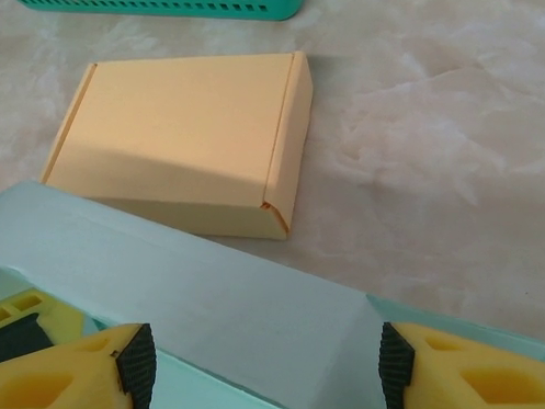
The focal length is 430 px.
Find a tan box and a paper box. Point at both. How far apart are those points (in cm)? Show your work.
Tan box: at (189, 145), depth ≈ 24.3 cm
Paper box: at (288, 336), depth ≈ 11.4 cm
Difference across the image ≈ 7.9 cm
Depth difference = 24.3 - 11.4 = 12.9 cm
Total distance = sqrt(difference across the image^2 + depth difference^2) = sqrt(7.9^2 + 12.9^2) = 15.1 cm
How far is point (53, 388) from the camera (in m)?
0.071
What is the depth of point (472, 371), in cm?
6.9
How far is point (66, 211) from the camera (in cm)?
15.7
